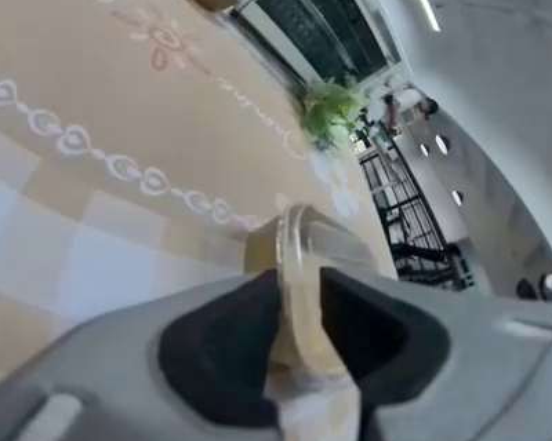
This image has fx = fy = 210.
camera to the surface at column 480, row 226 distance pls
Options: 522.1 cm | 186.8 cm | 312.3 cm
522.1 cm
Need depth of the surface at column 398, row 104 from the camera.
Options: 119.3 cm | 342.4 cm | 70.4 cm | 202.1 cm
202.1 cm
Let me check the distance from the surface at column 434, row 66 to the surface at column 480, row 226.
Options: 1055.5 cm | 4052.4 cm | 538.7 cm | 2068.2 cm
538.7 cm
